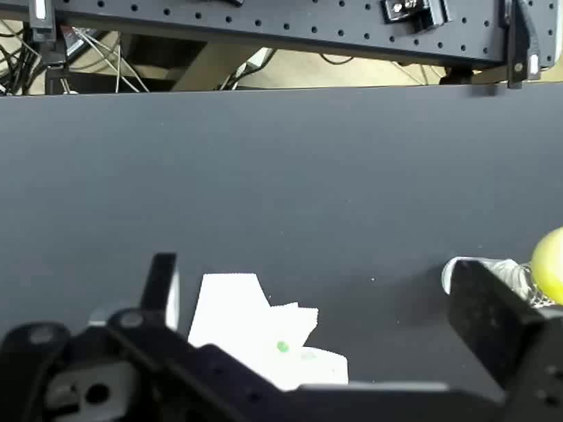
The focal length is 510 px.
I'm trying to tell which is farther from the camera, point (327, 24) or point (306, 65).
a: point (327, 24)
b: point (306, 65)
b
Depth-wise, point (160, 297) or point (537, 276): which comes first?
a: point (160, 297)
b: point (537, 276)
a
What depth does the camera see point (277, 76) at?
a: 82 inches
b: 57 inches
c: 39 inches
b
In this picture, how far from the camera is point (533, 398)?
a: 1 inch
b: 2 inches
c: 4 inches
c
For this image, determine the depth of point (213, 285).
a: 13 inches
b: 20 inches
b
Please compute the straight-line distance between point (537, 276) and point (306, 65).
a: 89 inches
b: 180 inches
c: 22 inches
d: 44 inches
d
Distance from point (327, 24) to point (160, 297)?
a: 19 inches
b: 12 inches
a
